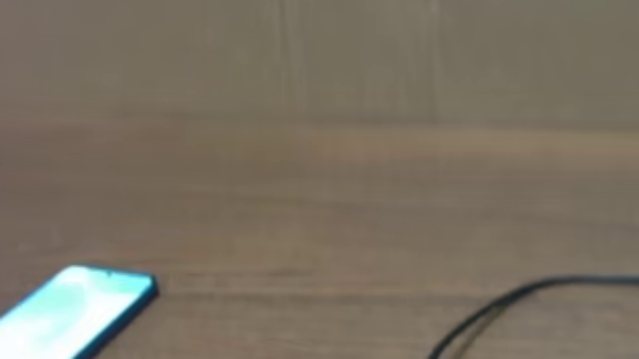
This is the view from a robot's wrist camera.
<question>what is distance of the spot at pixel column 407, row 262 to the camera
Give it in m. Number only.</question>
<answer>0.441</answer>
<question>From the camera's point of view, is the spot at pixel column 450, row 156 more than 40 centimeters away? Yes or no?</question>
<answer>yes</answer>
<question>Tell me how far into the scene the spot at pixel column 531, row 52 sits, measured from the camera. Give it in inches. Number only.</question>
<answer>22.6</answer>
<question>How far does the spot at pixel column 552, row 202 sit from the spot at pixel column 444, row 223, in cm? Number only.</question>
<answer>8.5</answer>
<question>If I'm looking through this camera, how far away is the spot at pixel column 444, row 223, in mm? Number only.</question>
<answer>476</answer>
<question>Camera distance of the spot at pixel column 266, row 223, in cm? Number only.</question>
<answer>51.5</answer>
